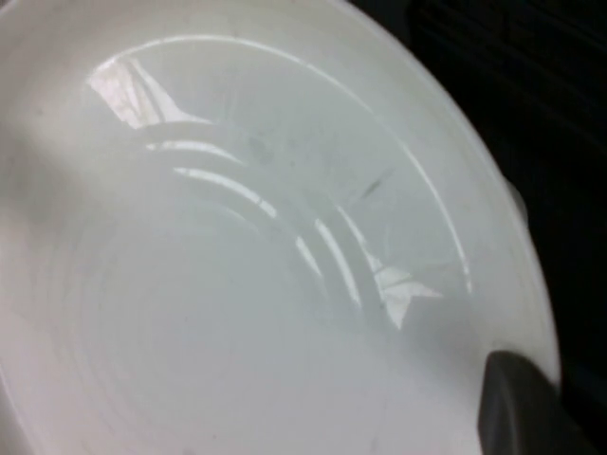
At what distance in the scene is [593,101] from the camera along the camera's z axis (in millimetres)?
422

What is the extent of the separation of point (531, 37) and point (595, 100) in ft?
0.249

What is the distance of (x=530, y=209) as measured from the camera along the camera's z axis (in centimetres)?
41.5

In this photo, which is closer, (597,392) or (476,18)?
(597,392)

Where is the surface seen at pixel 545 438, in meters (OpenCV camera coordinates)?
(0.036, 0.029, 0.085)

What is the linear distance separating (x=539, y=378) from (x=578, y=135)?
1.193ft

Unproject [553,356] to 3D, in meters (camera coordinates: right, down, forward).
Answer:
(0.047, 0.022, 0.109)

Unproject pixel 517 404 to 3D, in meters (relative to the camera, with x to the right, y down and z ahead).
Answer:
(0.035, 0.027, 0.095)

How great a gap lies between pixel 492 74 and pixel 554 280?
6.72 inches

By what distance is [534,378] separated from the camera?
102 mm

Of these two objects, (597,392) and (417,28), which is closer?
(597,392)

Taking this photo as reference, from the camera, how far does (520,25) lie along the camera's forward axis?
0.466 meters

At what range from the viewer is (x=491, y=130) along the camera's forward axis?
1.471ft

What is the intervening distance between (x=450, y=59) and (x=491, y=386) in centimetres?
40.8

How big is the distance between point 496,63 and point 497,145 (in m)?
0.069

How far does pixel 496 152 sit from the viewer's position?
0.440 meters

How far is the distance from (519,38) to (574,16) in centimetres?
4.4

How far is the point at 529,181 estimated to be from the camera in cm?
42.2

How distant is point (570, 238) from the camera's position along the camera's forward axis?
396 millimetres

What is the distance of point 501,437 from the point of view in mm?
102

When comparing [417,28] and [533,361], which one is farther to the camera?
[417,28]
